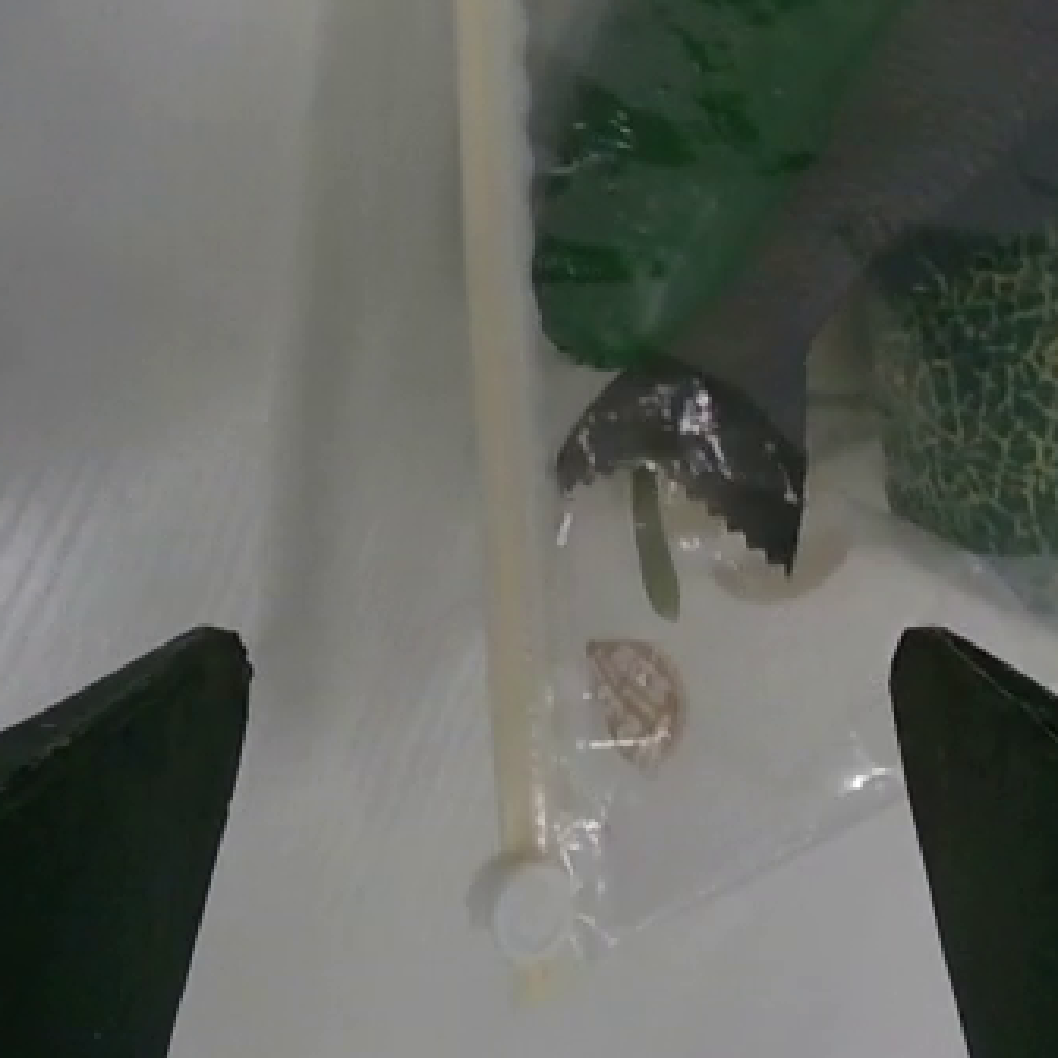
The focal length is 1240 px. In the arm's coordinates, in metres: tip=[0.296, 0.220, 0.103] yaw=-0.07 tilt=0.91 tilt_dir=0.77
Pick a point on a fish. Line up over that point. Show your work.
Fish: at (990, 111)
Going straight down, the gripper lands at: (236, 503)
Gap right in the image: about 0.120 m
Gap up in the image: about 0.068 m
Image right, in the arm's axes = (cos(yaw), sin(yaw)) = (cos(-0.07), sin(-0.07)) = (0.998, -0.070)
Image up, in the arm's axes = (-sin(yaw), cos(yaw)) = (0.070, 0.998)
Move = gap right * image right + gap up * image up = 0.120 * (0.998, -0.070) + 0.068 * (0.070, 0.998) = (0.125, 0.059) m
New position = tip + move = (0.296, 0.220) + (0.125, 0.059) = (0.421, 0.279) m
Length of the move = sqrt(0.125^2 + 0.059^2) = 0.138 m
Lined up to begin with (within 0.02 m)? 0.138 >= 0.02, so no
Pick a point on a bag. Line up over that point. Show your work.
Bag: at (955, 196)
Going straight down, the gripper lands at: (236, 503)
Gap right in the image: about 0.114 m
Gap up in the image: about 0.052 m
Image right, in the arm's axes = (cos(yaw), sin(yaw)) = (cos(-0.07), sin(-0.07)) = (0.998, -0.070)
Image up, in the arm's axes = (-sin(yaw), cos(yaw)) = (0.070, 0.998)
Move = gap right * image right + gap up * image up = 0.114 * (0.998, -0.070) + 0.052 * (0.070, 0.998) = (0.117, 0.044) m
New position = tip + move = (0.296, 0.220) + (0.117, 0.044) = (0.413, 0.264) m
Length of the move = sqrt(0.117^2 + 0.044^2) = 0.125 m
Lined up to begin with (within 0.02 m)? 0.125 >= 0.02, so no
